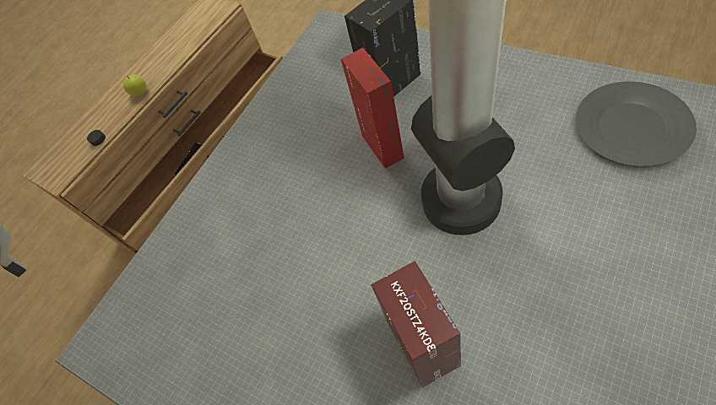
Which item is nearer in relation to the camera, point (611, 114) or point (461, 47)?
point (461, 47)

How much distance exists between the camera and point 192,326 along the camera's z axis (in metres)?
0.723

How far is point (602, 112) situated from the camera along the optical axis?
0.778m

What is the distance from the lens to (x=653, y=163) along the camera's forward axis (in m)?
0.704

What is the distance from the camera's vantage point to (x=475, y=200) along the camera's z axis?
2.250 ft

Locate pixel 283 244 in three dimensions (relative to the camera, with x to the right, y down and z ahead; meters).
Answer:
(-0.119, 0.067, 0.767)

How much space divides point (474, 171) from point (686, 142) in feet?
1.213

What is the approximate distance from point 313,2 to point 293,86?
1.472m

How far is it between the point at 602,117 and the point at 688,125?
0.118 m

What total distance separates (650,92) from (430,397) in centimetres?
58.9

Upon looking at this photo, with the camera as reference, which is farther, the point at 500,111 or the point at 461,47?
the point at 500,111

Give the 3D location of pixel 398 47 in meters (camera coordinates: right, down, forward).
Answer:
(0.067, -0.259, 0.806)

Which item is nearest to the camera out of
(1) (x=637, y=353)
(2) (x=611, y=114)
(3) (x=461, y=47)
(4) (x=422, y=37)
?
(3) (x=461, y=47)

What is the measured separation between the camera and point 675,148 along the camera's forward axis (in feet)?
2.339

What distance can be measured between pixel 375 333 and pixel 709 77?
1631 millimetres

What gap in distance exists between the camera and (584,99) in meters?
0.784

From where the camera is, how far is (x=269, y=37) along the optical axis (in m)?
2.163

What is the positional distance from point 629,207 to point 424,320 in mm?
386

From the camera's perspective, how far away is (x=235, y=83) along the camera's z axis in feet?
5.818

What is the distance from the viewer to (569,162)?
29.44 inches

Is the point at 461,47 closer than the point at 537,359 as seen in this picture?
Yes

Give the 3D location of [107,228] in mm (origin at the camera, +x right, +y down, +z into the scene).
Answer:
(-756, 78, 1455)

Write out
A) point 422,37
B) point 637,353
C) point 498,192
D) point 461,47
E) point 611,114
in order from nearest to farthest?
point 461,47
point 637,353
point 498,192
point 611,114
point 422,37
